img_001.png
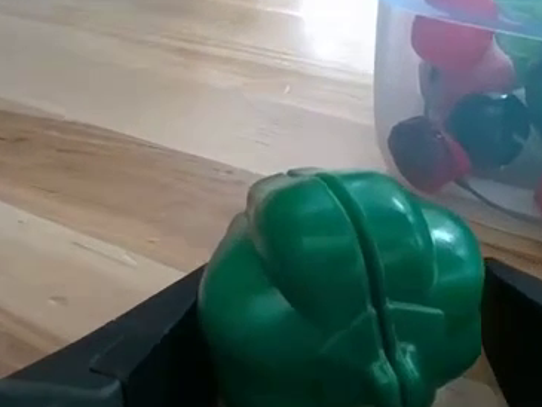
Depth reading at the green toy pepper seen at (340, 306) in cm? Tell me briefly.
6.7 centimetres.
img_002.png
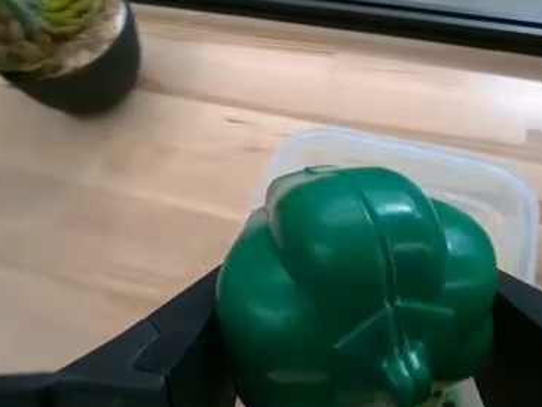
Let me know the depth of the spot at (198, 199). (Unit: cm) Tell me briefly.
Roughly 33.2 centimetres from the viewpoint.
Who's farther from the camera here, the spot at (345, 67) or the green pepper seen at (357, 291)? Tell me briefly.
The spot at (345, 67) is further away.
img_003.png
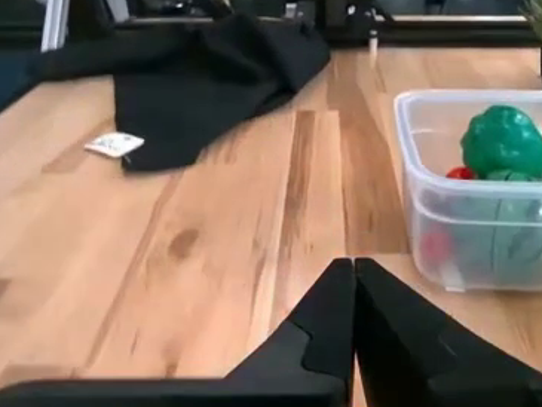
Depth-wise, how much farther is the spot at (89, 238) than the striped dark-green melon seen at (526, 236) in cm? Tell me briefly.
12.2 centimetres.
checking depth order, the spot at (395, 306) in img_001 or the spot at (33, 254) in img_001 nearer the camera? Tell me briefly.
The spot at (395, 306) in img_001, I think.
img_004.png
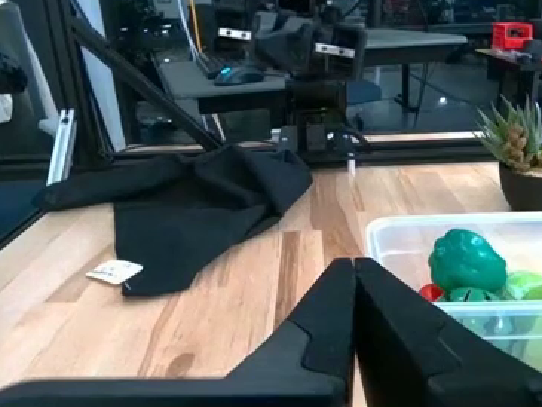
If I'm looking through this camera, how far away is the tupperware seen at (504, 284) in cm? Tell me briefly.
It's roughly 33.0 centimetres from the lens.
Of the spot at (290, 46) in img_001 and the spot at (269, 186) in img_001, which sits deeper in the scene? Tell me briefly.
The spot at (290, 46) in img_001 lies farther out.
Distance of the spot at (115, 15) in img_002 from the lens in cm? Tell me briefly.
It's roughly 34.4 centimetres from the lens.
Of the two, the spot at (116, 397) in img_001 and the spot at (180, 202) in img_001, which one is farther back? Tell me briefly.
the spot at (180, 202) in img_001
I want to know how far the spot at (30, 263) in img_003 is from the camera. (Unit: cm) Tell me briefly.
About 33.4 centimetres.
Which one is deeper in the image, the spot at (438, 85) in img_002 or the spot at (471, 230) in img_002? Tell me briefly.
The spot at (438, 85) in img_002.
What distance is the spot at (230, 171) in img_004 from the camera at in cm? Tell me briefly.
Roughly 61.7 centimetres from the viewpoint.
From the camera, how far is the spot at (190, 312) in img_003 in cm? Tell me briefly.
It's roughly 28.6 centimetres from the lens.
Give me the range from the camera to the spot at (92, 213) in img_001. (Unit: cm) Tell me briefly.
That's 14.2 centimetres.
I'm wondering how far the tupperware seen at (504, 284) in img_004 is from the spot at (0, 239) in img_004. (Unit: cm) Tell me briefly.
I get 53.8 centimetres.
